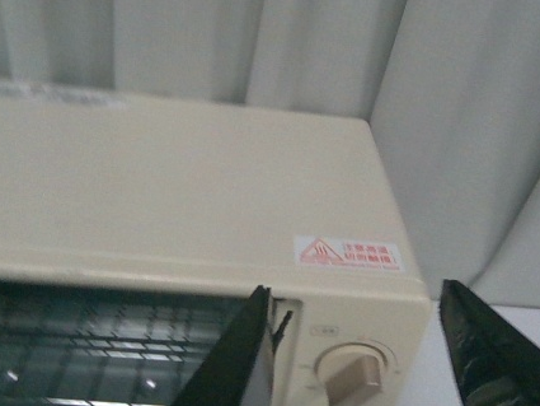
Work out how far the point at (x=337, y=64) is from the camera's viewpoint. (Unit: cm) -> 37.4 cm.
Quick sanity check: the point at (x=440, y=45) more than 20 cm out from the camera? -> Yes.
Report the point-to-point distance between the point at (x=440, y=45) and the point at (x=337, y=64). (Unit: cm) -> 7.5 cm.
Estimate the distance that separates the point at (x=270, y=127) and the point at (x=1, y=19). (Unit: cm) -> 21.4 cm.
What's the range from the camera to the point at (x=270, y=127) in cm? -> 36.7 cm.
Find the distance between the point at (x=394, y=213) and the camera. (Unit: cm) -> 30.0 cm.
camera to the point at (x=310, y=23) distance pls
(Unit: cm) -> 35.1 cm.
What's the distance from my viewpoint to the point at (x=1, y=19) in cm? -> 37.4 cm.
